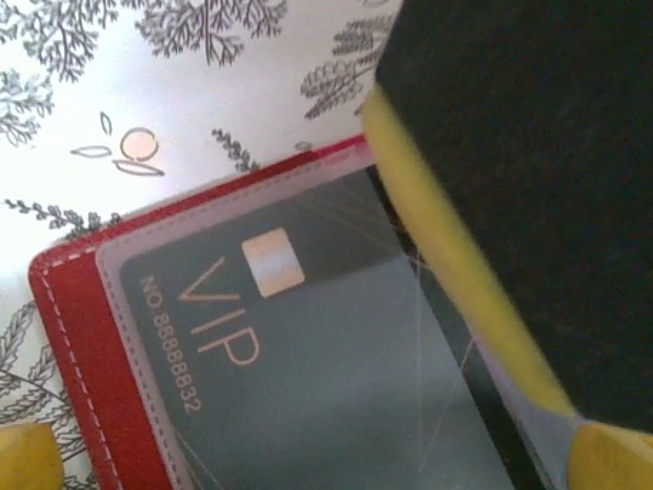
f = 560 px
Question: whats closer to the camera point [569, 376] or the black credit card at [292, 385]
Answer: point [569, 376]

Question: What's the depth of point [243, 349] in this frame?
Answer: ~3.9 in

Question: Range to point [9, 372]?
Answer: ~4.0 in

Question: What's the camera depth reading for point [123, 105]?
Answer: ~4.6 in

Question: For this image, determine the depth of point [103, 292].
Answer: ~4.0 in

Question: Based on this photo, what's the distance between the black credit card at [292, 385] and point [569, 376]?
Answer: ~2.3 in

